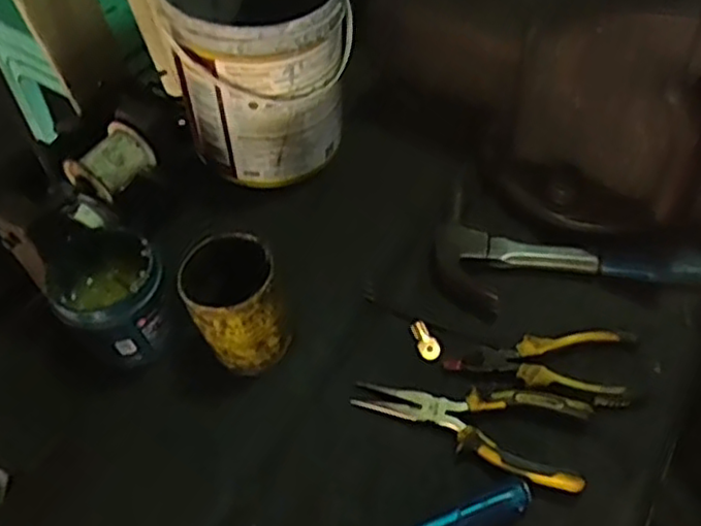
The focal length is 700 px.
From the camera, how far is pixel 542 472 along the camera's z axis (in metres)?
0.543

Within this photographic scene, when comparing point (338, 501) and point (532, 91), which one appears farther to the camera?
point (532, 91)

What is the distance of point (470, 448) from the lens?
0.567 meters

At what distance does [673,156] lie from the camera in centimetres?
59.0

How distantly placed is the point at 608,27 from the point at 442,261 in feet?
0.842

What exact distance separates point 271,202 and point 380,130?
155 mm

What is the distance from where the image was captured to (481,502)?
0.545m

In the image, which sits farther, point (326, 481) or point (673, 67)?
point (326, 481)

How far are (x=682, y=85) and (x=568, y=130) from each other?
141 millimetres

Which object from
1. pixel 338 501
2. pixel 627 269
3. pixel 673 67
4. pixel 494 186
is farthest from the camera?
pixel 494 186

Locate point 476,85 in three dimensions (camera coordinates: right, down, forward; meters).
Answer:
(0.129, -0.182, 0.694)

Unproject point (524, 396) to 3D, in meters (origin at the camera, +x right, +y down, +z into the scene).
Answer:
(0.146, 0.112, 0.578)

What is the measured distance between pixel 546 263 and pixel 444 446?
20.2cm

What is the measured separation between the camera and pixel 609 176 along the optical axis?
2.168ft

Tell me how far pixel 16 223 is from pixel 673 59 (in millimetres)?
525

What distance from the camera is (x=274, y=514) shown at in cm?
57.2

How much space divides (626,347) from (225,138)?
0.437 m

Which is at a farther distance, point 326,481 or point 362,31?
point 362,31

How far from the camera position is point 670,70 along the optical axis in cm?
51.6

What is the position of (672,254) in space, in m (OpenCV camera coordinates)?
(0.310, -0.008, 0.645)

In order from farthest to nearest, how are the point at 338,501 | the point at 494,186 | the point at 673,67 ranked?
the point at 494,186, the point at 338,501, the point at 673,67

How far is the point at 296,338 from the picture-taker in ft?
2.153

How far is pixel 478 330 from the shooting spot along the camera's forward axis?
0.642 metres
